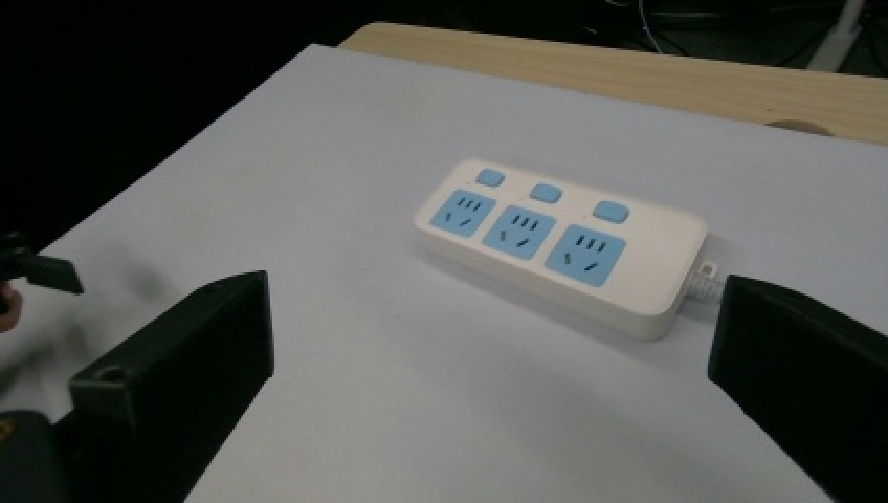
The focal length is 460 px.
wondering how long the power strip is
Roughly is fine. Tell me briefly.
About 6 inches.

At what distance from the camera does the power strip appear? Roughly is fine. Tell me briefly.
Close to 10 inches.

